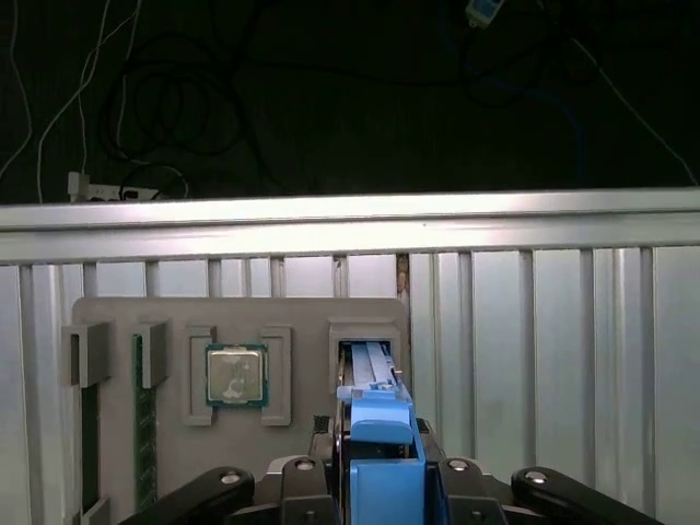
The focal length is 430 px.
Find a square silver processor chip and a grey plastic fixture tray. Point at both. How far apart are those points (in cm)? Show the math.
Square silver processor chip: pixel (236, 373), depth ≈ 25.5 cm
Grey plastic fixture tray: pixel (296, 317), depth ≈ 26.7 cm
Gap across the image ≈ 4.7 cm
Depth gap = 26.7 - 25.5 = 1.2 cm
Distance = sqrt(gap across the image^2 + depth gap^2) = sqrt(4.7^2 + 1.2^2) = 4.9 cm
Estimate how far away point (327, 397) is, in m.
0.268
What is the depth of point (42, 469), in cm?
27.5
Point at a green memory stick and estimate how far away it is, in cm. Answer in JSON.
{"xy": [137, 421], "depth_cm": 25.1}
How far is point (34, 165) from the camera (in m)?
1.104
